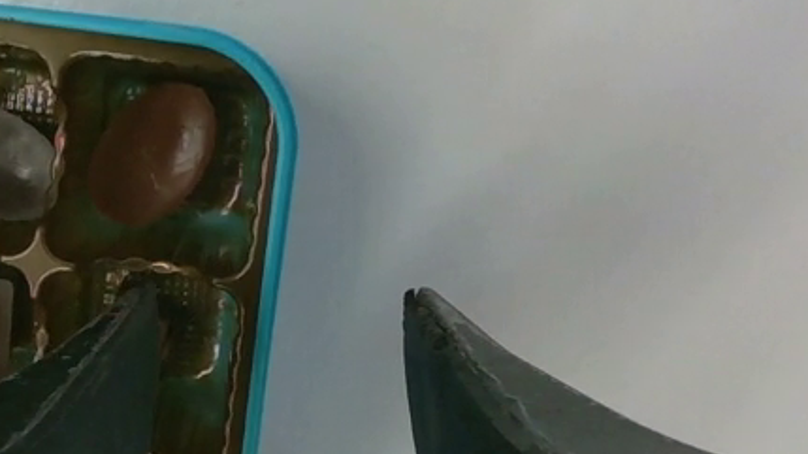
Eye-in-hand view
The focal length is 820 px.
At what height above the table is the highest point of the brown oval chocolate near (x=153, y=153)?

Around 4.5 cm.

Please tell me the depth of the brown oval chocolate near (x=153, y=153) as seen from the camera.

Around 16.5 cm.

